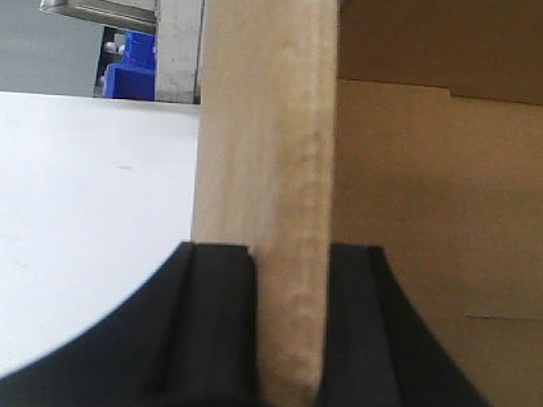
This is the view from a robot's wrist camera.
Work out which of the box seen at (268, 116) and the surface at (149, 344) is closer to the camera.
the surface at (149, 344)
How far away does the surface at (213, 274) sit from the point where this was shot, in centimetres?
10.2 cm
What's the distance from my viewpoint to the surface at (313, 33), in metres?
0.094 m
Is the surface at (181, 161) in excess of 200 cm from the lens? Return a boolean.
false
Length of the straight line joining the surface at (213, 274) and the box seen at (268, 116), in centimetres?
2.6 cm
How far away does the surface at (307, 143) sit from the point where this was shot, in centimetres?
9.1 cm
